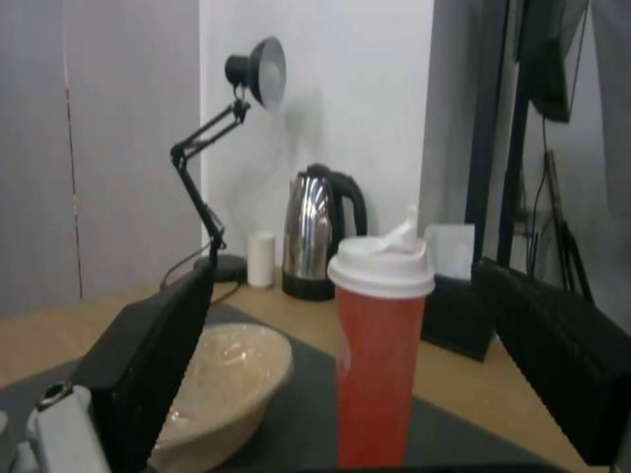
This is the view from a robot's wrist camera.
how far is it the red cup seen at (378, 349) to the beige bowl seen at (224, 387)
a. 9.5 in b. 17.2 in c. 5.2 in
a. 9.5 in
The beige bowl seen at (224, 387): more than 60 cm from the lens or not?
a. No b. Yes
a. No
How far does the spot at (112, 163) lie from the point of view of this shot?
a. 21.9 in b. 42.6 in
b. 42.6 in
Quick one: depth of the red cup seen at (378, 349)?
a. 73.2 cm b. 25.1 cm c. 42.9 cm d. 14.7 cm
b. 25.1 cm
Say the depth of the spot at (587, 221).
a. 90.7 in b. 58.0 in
a. 90.7 in
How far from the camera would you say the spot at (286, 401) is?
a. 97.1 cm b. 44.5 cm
b. 44.5 cm
